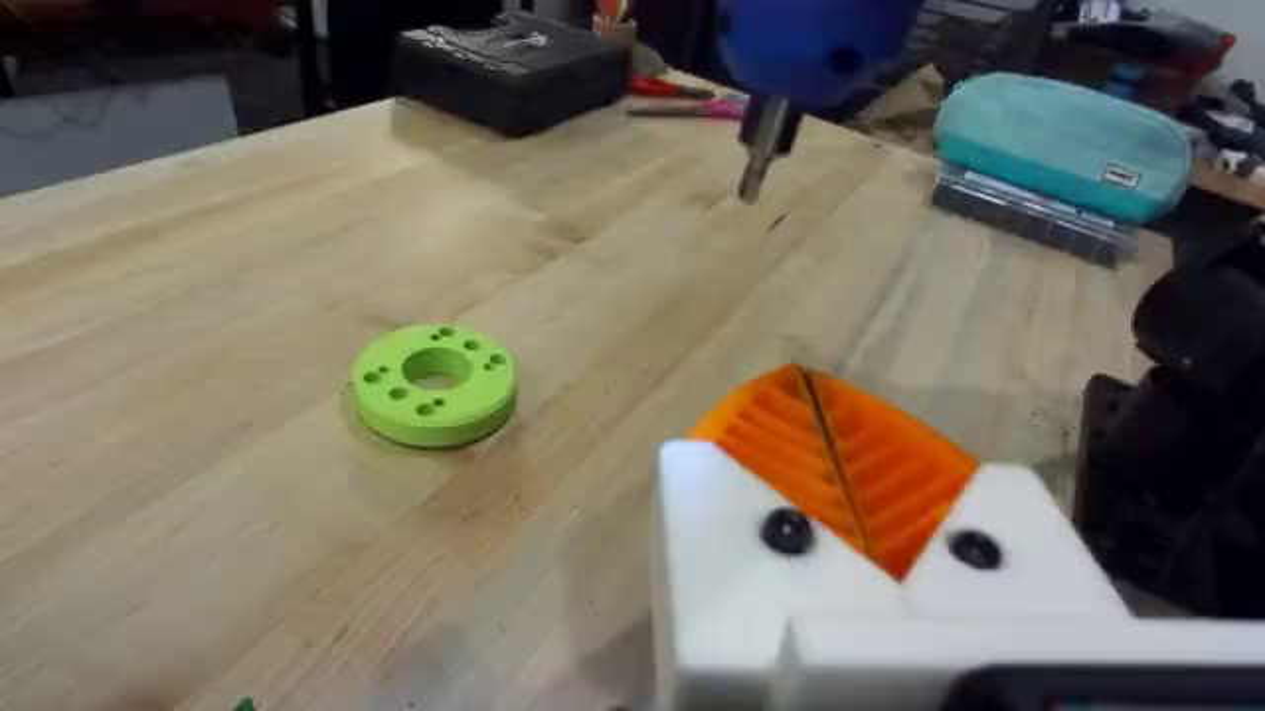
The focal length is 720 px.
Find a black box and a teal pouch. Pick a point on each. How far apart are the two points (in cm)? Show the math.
Black box: pixel (510, 72), depth ~ 69.8 cm
Teal pouch: pixel (1060, 129), depth ~ 72.2 cm
Gap across the image ~ 55.0 cm
Depth gap = 72.2 - 69.8 = 2.4 cm
Total distance = sqrt(gap across the image**2 + depth gap**2) = sqrt(55.0**2 + 2.4**2) = 55.1 cm
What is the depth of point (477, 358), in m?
0.410
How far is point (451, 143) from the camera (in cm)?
69.2
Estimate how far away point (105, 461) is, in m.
0.339
